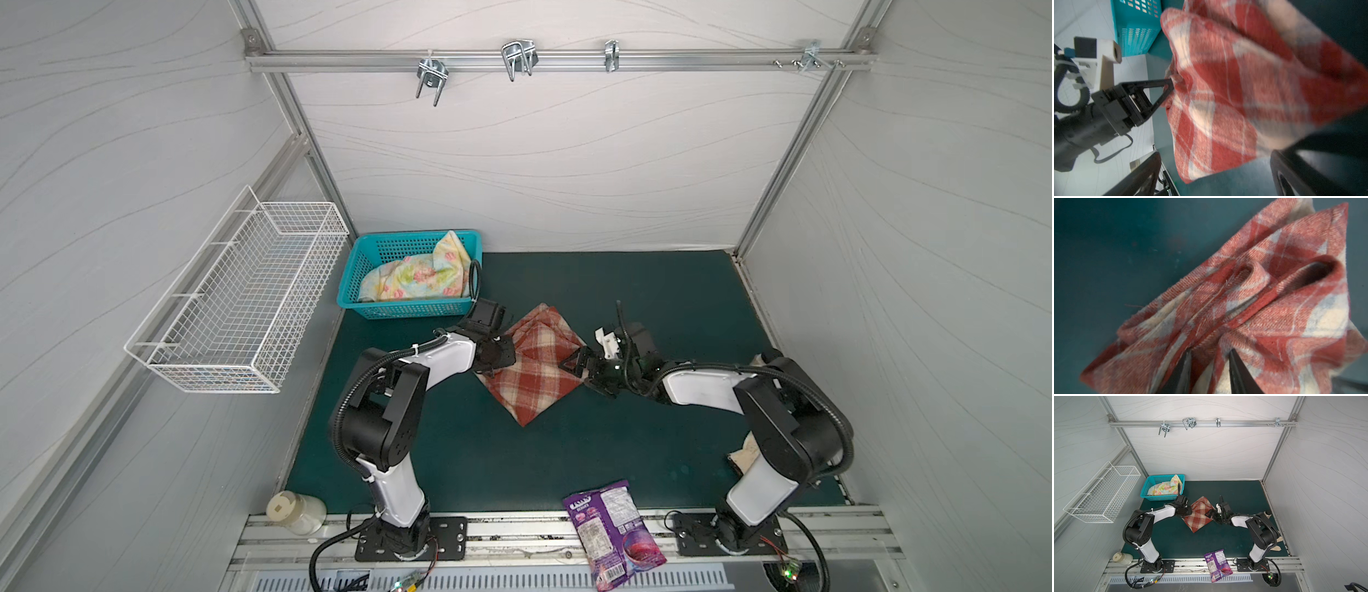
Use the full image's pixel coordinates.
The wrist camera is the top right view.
Question: Can you confirm the jaws are lined up with the plaid skirt @ column 1223, row 101 to within 1 cm?
Answer: no

Question: Along the gripper's pointing direction, would the plaid skirt @ column 1223, row 101 lie beyond a 2 cm advance?
Answer: yes

